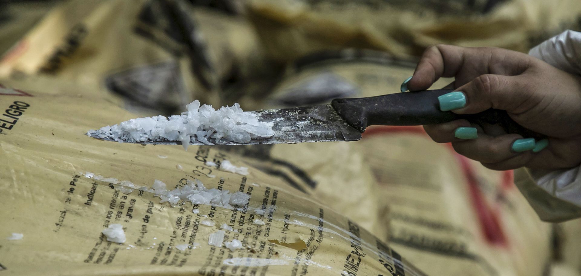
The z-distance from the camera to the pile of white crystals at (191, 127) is 357mm.
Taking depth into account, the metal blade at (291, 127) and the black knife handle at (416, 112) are 88mm apart.
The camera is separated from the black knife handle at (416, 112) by 385mm.
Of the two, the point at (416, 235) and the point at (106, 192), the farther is the point at (416, 235).
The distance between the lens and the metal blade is 368mm.
